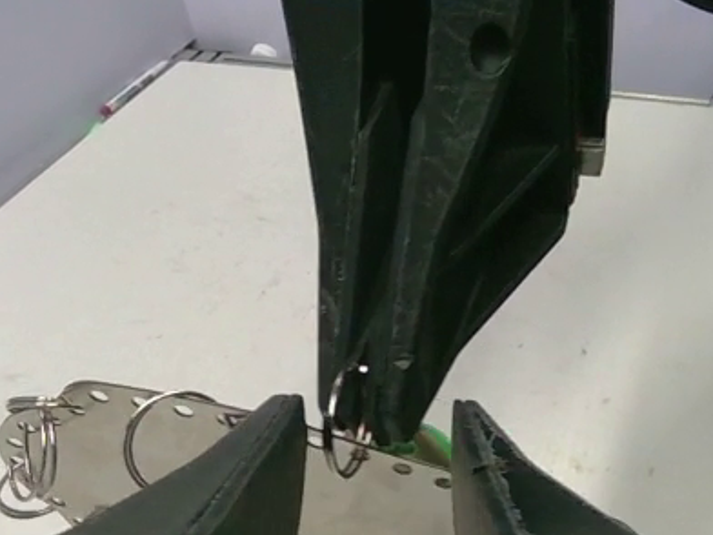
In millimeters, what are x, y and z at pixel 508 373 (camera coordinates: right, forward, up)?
(103, 523, -72)

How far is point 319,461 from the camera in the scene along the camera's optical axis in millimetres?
161

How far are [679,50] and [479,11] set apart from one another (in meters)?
0.725

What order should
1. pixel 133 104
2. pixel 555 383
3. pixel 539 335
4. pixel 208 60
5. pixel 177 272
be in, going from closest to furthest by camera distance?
pixel 555 383
pixel 539 335
pixel 177 272
pixel 133 104
pixel 208 60

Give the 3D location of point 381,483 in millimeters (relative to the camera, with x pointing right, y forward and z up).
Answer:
(5, 160, -45)

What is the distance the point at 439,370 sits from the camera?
165 mm

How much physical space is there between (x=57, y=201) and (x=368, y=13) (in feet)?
2.304

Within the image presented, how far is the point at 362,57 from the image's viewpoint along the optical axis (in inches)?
6.37

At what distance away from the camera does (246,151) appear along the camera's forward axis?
32.00 inches

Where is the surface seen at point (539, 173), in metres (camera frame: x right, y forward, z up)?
(0.042, 0.182, 0.021)

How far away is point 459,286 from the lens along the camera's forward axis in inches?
6.68

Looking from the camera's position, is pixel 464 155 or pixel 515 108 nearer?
pixel 464 155

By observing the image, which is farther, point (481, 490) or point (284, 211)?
point (284, 211)

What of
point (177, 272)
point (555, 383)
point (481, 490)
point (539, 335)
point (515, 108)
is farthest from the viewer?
point (177, 272)

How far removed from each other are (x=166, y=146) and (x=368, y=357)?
2.392 ft

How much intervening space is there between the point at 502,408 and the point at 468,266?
1.148 ft

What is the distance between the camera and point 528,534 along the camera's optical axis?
0.261 ft

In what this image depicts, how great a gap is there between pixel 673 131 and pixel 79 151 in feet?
1.995

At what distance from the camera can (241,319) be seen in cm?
61.3

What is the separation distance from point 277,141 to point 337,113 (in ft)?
2.172

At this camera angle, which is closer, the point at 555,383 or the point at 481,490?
the point at 481,490

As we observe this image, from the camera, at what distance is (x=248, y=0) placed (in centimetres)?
100.6

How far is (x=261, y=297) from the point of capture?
630 millimetres
